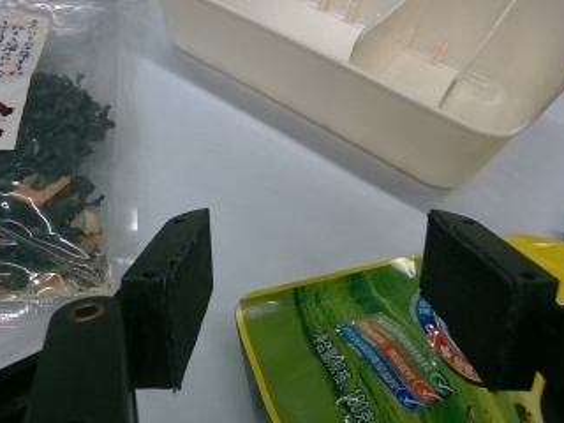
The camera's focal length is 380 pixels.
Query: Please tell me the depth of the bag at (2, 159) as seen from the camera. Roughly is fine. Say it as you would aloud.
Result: eighteen centimetres
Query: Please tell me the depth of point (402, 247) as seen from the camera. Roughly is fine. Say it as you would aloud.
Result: nineteen centimetres
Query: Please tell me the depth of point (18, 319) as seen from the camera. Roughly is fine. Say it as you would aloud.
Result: fourteen centimetres
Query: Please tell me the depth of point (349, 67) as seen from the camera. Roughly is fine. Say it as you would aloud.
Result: eighteen centimetres
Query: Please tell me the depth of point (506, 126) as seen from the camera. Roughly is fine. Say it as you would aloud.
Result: twenty-five centimetres
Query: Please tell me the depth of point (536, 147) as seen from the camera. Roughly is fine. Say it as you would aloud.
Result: twenty-five centimetres
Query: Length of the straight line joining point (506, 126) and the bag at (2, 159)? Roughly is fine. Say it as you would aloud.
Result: twenty-nine centimetres
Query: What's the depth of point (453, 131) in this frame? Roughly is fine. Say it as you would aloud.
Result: seventeen centimetres
